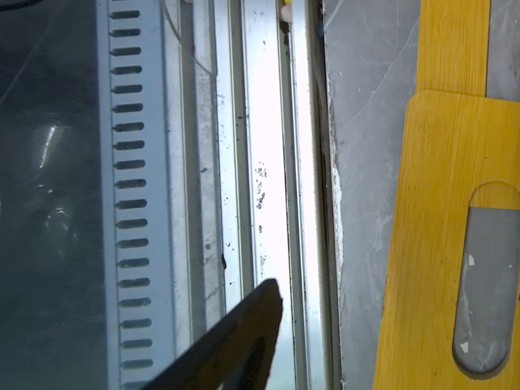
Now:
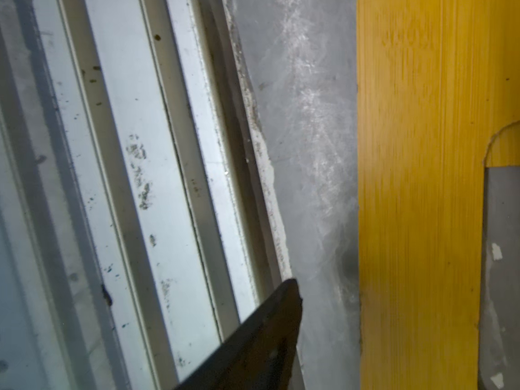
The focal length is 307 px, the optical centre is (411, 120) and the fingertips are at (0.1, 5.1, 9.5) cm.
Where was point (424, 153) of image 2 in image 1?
[435, 194]
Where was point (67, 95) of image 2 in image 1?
[225, 133]
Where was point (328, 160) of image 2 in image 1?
[376, 191]
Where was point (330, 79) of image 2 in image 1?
[383, 143]
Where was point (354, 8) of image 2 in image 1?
[405, 107]
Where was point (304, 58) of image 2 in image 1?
[370, 129]
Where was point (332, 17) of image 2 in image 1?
[389, 107]
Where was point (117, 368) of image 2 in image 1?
[221, 311]
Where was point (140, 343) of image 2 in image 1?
[239, 295]
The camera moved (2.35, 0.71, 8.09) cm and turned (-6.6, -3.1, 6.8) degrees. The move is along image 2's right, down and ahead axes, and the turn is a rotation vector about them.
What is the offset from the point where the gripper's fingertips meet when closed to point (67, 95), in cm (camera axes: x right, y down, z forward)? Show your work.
Same point in image 1: (225, 133)
Lens distortion: small
Without the rotation = (225, 133) rotated by (6.6, 3.1, -6.8) degrees = (248, 118)
Disparity in x = 248 - 67 = 181 px
Pixels from centre = 248 - 411 = -163 px
Depth = (focal length * move right - pixels from centre * move ahead) / disparity = (307 * 2.35 - (-163) * 8.09) / 181 = (721.45 - (-1318.67)) / 181 = 2040.12 / 181 = 11.3 cm
Right of the camera = (x - centre x) * depth / focal length = (67 - 411) * 11.3 / 307 = -12.7 cm
Down from the camera = (y - centre y) * depth / focal length = (95 - 120) * 11.3 / 307 = -0.9 cm
From the fingertips = (right, down, depth) - fingertips = (-12.7, -0.9, 11.3) - (0.1, 5.1, 9.5) = (-12.8, -6.0, 1.8) cm
Is that point where the fingertips would close? no
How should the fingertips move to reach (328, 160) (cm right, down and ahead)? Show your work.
Same point in image 1: (376, 191)
Lens distortion: small
Without the rotation = (376, 191) rotated by (6.6, 3.1, -6.8) degrees = (400, 157)
Disparity in x = 400 - 328 = 72 px
Pixels from centre = 400 - 411 = -11 px
Depth = (focal length * move right - pixels from centre * move ahead) / disparity = (307 * 2.35 - (-11) * 8.09) / 72 = (721.45 - (-88.99)) / 72 = 810.44 / 72 = 11.3 cm
Right of the camera = (x - centre x) * depth / focal length = (328 - 411) * 11.3 / 307 = -3.1 cm
Down from the camera = (y - centre y) * depth / focal length = (160 - 120) * 11.3 / 307 = 1.5 cm
From the fingertips = (right, down, depth) - fingertips = (-3.1, 1.5, 11.3) - (0.1, 5.1, 9.5) = (-3.2, -3.6, 1.8) cm
Is that point where the fingertips would close? no
